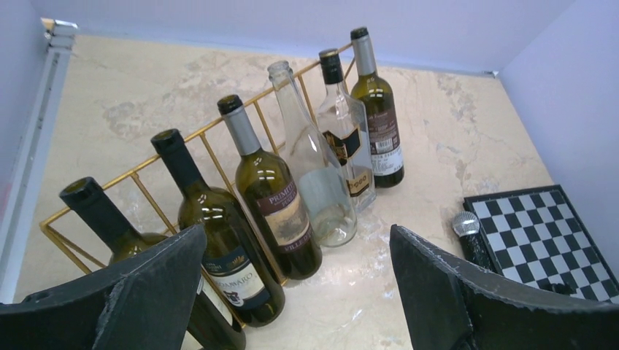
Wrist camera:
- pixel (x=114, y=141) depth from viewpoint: 54.0 cm
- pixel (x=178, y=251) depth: 11.5 cm
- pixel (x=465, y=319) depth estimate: 7.5 cm
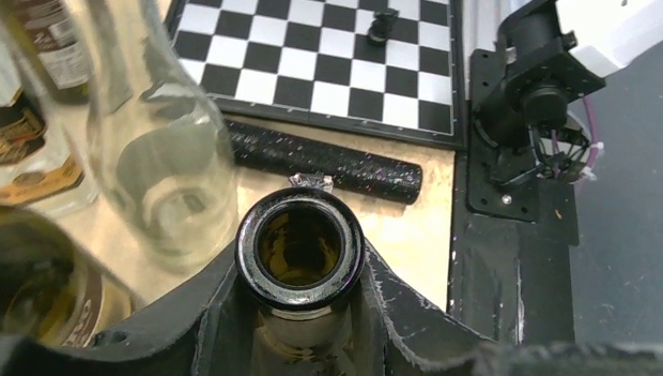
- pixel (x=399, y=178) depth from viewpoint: 41.1 cm
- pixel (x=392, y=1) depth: 51.5 cm
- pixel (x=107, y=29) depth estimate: 16.2 cm
